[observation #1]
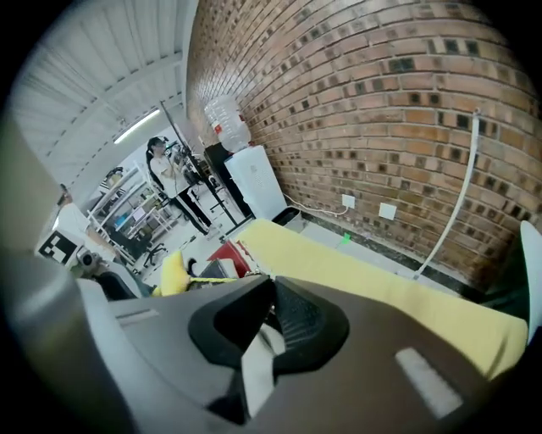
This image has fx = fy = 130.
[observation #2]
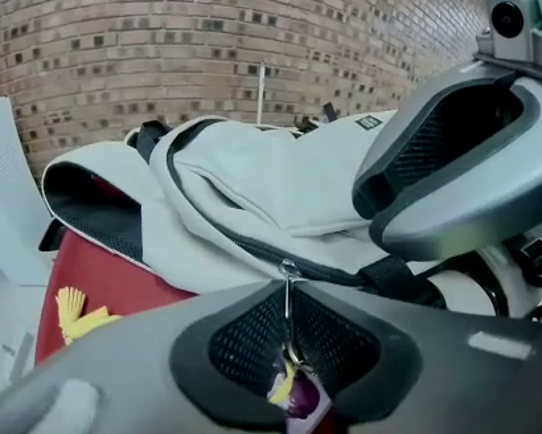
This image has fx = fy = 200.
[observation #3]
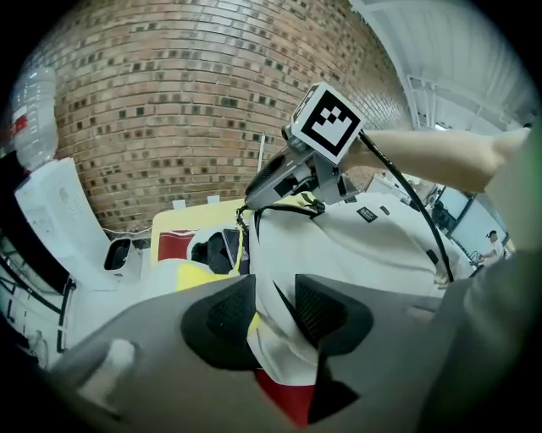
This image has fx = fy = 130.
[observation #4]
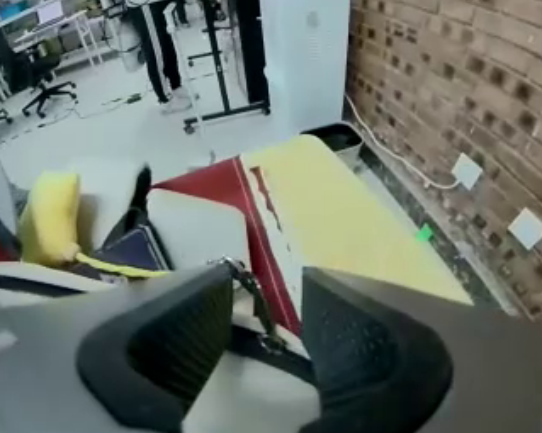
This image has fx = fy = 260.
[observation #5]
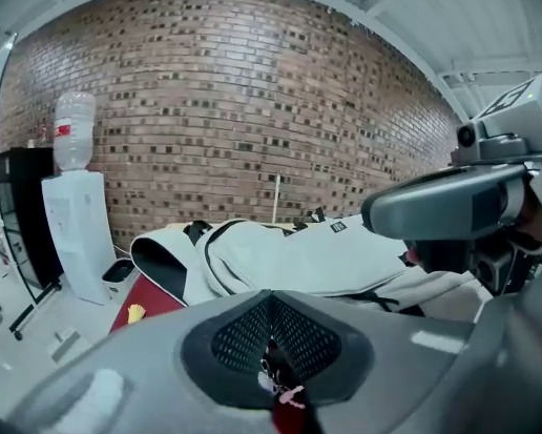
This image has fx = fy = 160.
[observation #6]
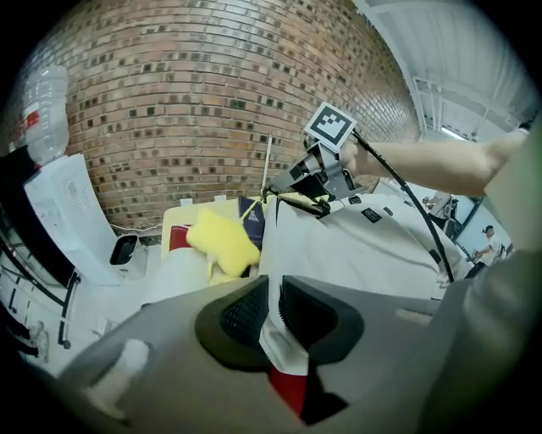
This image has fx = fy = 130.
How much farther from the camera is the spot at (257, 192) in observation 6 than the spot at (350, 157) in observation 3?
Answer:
87.9 centimetres
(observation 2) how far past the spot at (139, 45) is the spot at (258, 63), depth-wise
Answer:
21.9 centimetres
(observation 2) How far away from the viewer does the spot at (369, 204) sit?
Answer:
8.9 centimetres
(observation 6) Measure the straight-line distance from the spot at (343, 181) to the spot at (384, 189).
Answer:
261.9 centimetres
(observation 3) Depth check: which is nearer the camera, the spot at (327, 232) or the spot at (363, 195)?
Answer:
the spot at (327, 232)
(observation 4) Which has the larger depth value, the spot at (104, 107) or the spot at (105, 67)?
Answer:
the spot at (105, 67)
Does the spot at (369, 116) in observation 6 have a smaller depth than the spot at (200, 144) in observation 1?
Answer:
yes
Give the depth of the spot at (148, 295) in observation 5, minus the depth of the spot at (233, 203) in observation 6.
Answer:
-15.6 centimetres
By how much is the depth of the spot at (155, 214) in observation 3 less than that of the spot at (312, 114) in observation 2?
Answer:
33.0 centimetres
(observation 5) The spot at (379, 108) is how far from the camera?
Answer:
105.6 centimetres
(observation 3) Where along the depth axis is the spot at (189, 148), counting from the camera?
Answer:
61.7 centimetres
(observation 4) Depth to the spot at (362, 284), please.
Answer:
9.6 centimetres
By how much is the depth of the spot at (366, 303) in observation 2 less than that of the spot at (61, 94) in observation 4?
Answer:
193.6 centimetres
